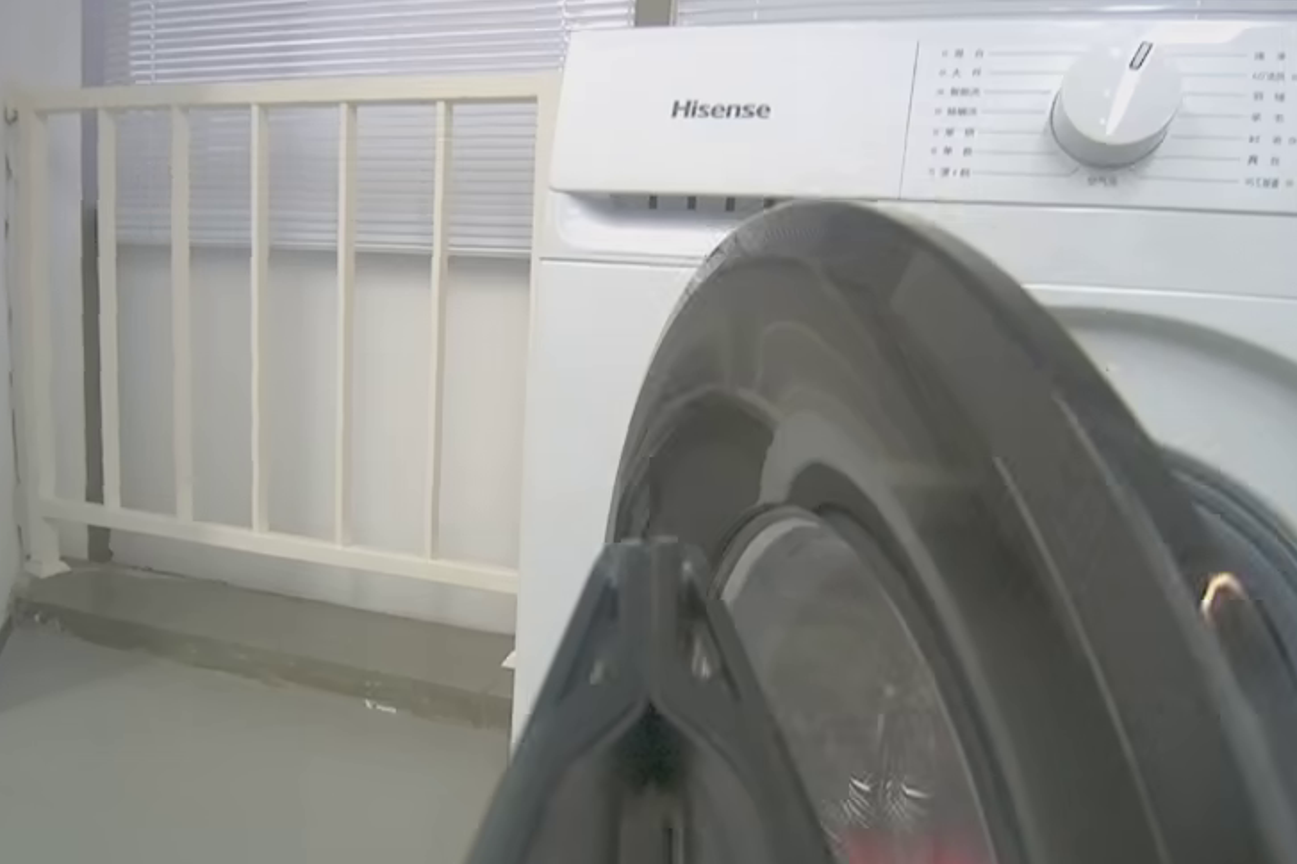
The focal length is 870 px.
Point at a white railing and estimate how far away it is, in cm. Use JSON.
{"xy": [343, 91], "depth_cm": 125.4}
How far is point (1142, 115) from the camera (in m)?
0.403
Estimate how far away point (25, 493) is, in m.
1.464
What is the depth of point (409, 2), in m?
1.335
